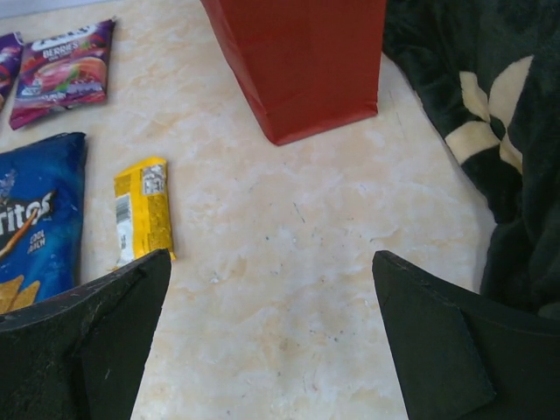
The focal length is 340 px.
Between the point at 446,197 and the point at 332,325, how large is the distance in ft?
0.505

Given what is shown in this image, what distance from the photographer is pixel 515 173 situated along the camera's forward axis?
274mm

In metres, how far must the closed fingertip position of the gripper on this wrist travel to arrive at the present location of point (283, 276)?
0.164

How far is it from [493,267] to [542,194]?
0.067 m

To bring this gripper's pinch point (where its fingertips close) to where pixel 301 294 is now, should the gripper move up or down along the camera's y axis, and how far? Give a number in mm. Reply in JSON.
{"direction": "down", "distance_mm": 51}

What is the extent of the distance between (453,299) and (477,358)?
0.063ft

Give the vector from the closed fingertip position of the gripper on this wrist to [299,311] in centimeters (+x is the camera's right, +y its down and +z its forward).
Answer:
(2.1, 6.5, 14.5)

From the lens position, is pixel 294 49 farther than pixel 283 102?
No

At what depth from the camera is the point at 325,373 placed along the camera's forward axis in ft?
0.891

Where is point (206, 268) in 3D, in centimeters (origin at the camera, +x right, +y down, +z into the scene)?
(-7.0, 5.3, 32.6)

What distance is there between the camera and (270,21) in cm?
23.9

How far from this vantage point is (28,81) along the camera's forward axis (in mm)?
456

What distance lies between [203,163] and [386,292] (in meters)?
0.283

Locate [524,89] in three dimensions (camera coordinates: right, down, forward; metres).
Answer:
(0.163, -0.082, 0.226)

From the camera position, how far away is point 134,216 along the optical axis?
34.2cm

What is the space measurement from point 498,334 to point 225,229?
0.286m

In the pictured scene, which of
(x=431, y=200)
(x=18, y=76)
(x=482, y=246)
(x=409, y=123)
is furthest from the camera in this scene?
(x=18, y=76)

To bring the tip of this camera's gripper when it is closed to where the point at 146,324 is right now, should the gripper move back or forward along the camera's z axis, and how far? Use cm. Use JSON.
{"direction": "back", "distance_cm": 2.4}

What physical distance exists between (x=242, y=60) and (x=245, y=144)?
119 millimetres

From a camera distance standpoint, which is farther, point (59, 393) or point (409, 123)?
point (409, 123)

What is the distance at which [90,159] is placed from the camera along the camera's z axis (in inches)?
16.06

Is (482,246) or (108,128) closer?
(482,246)

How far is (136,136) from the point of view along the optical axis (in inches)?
16.09

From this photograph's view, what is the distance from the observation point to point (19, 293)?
0.329m

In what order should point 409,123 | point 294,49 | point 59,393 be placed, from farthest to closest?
1. point 409,123
2. point 294,49
3. point 59,393

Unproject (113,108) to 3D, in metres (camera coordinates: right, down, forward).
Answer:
(-0.213, -0.134, 0.435)

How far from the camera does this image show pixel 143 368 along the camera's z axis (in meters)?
0.123
